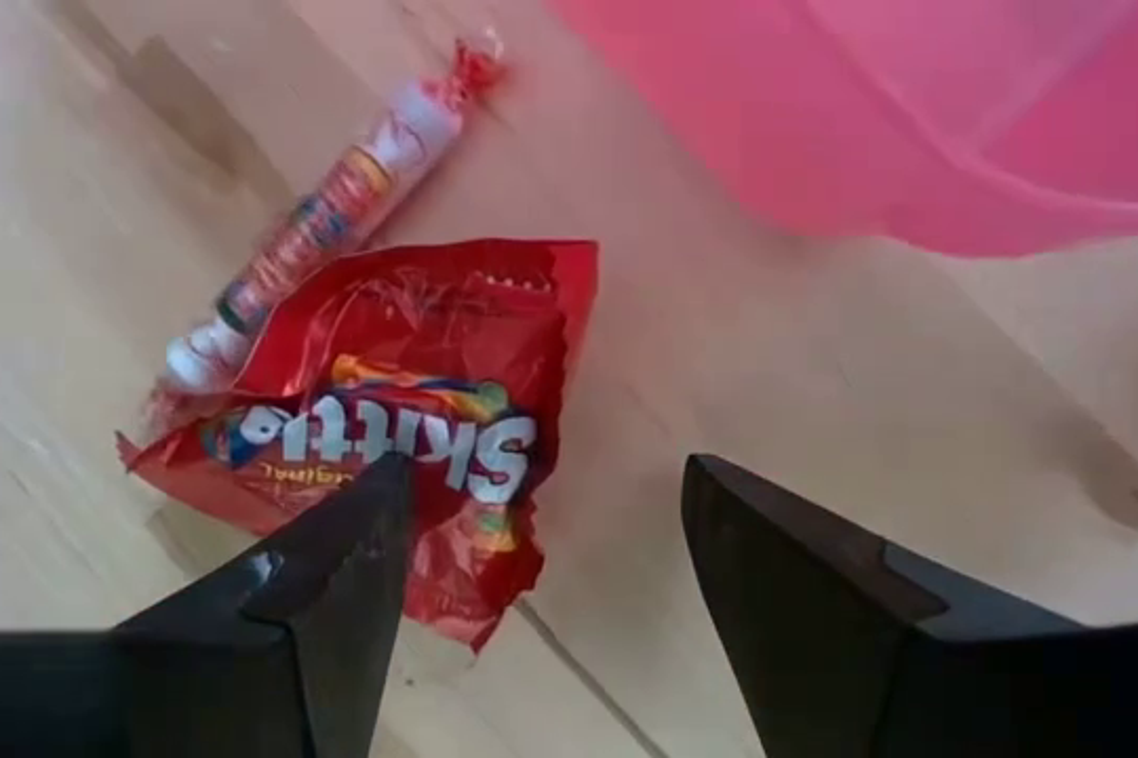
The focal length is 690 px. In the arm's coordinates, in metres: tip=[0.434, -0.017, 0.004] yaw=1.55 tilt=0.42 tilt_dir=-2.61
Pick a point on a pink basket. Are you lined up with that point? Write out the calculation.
Pink basket: pixel (926, 106)
Going straight down, the gripper lands at: (573, 482)
Offset right in the image ≈ 0.055 m
Offset up in the image ≈ 0.062 m
Image right, in the arm's axes = (cos(yaw), sin(yaw)) = (cos(1.55), sin(1.55)) = (0.021, 1.000)
Image up, in the arm's axes = (-sin(yaw), cos(yaw)) = (-1.000, 0.021)
Move = offset right * image right + offset up * image up = 0.055 * (0.021, 1.000) + 0.062 * (-1.000, 0.021) = (-0.061, 0.056) m
Goal = tip + move = (0.434, -0.017) + (-0.061, 0.056) = (0.373, 0.039) m
Distance to move = sqrt((-0.061)^2 + 0.056^2) = 0.083 m
Lined up (within 0.02 m)? 0.083 >= 0.02, so no
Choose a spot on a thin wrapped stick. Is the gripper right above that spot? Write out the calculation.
Thin wrapped stick: pixel (325, 201)
Going straight down, the gripper lands at: (573, 482)
Offset right in the image ≈ -0.040 m
Offset up in the image ≈ 0.047 m
Image right, in the arm's axes = (cos(yaw), sin(yaw)) = (cos(1.55), sin(1.55)) = (0.021, 1.000)
Image up, in the arm's axes = (-sin(yaw), cos(yaw)) = (-1.000, 0.021)
Move = offset right * image right + offset up * image up = -0.040 * (0.021, 1.000) + 0.047 * (-1.000, 0.021) = (-0.048, -0.039) m
Goal = tip + move = (0.434, -0.017) + (-0.048, -0.039) = (0.386, -0.056) m
Distance to move = sqrt((-0.048)^2 + (-0.039)^2) = 0.062 m
Lined up (within 0.02 m)? 0.062 >= 0.02, so no
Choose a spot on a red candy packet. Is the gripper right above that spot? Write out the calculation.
Red candy packet: pixel (401, 430)
Going straight down, the gripper lands at: (573, 482)
Offset right in the image ≈ -0.024 m
Offset up in the image ≈ 0.010 m
Image right, in the arm's axes = (cos(yaw), sin(yaw)) = (cos(1.55), sin(1.55)) = (0.021, 1.000)
Image up, in the arm's axes = (-sin(yaw), cos(yaw)) = (-1.000, 0.021)
Move = offset right * image right + offset up * image up = -0.024 * (0.021, 1.000) + 0.010 * (-1.000, 0.021) = (-0.011, -0.024) m
Goal = tip + move = (0.434, -0.017) + (-0.011, -0.024) = (0.423, -0.041) m
Distance to move = sqrt((-0.011)^2 + (-0.024)^2) = 0.026 m
Lined up (within 0.02 m)? 0.026 >= 0.02, so no
